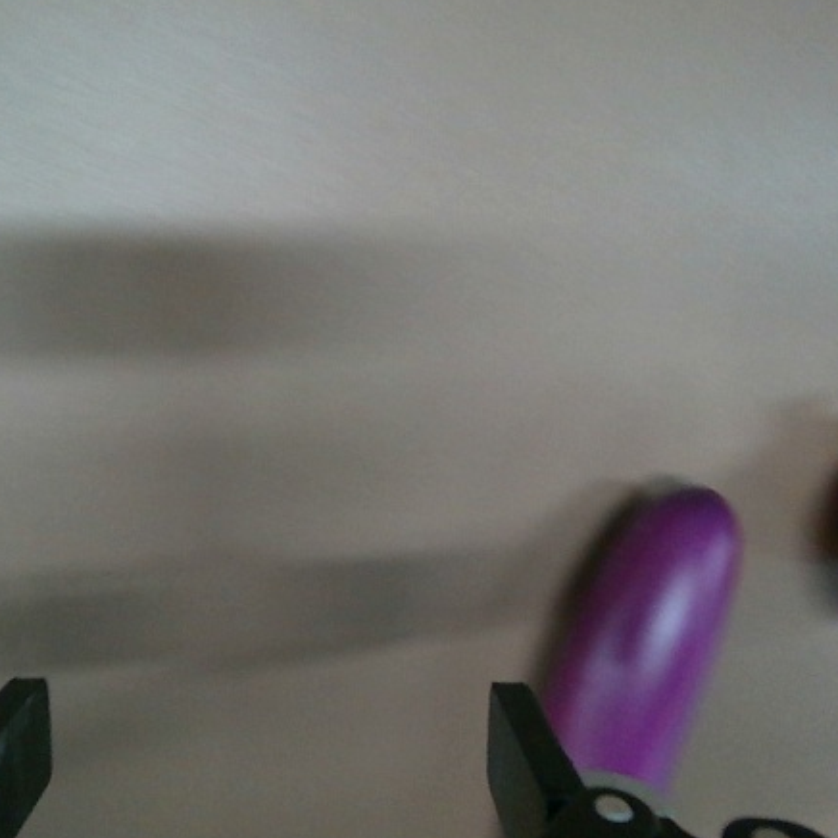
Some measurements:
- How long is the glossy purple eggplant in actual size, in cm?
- 8.5 cm
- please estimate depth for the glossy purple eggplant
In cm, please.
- 20.3 cm
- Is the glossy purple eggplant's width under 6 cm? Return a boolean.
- True
